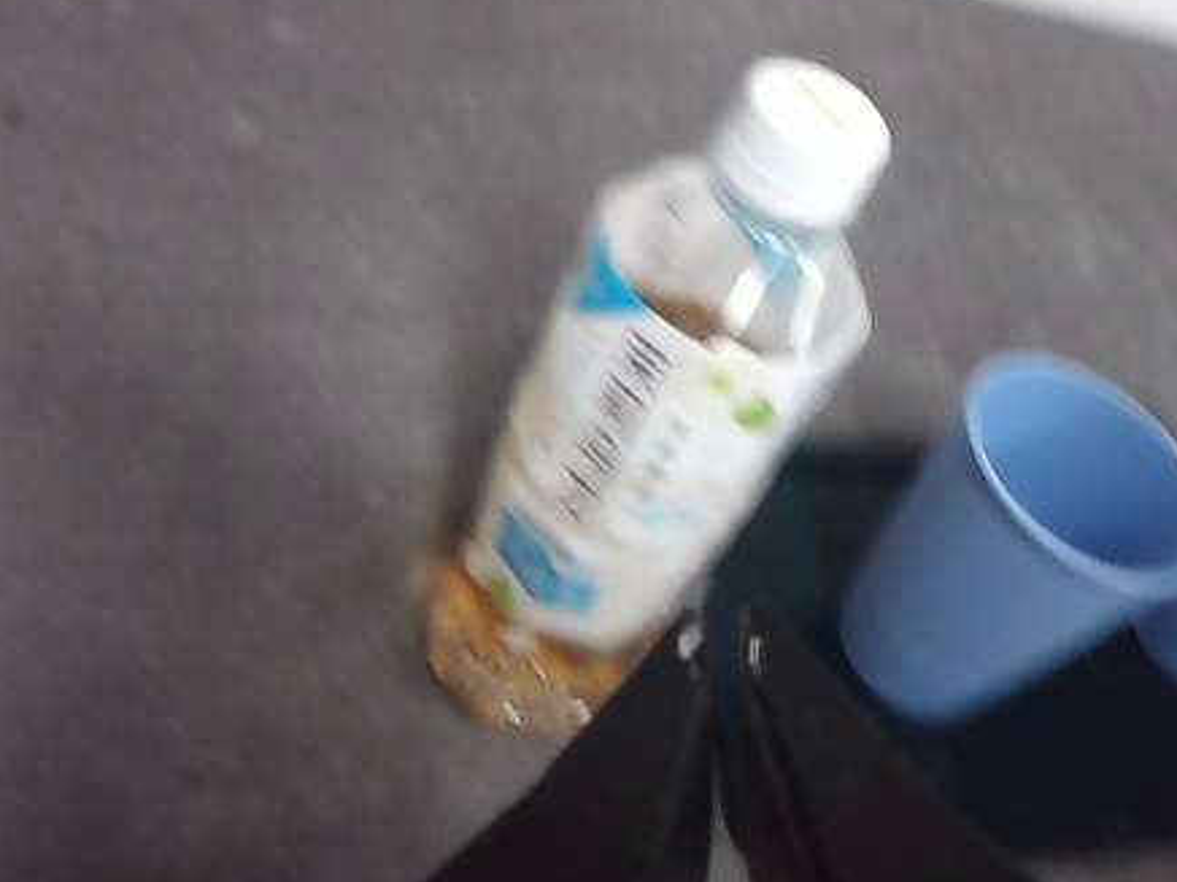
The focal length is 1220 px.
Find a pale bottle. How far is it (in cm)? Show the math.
Position in the image: (657, 411)
Edges: (545, 319), (773, 473)
Size in pixels = sqrt((773 - 545)^2 + (473 - 319)^2) = 275 px
True size ≈ 6.5 cm
Depth = focal length * true size / size in pixels = 1220 * 6.5 / 275 = 28.8 cm
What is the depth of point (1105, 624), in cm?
36.0
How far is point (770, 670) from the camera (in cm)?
10.5
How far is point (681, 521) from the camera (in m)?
0.292
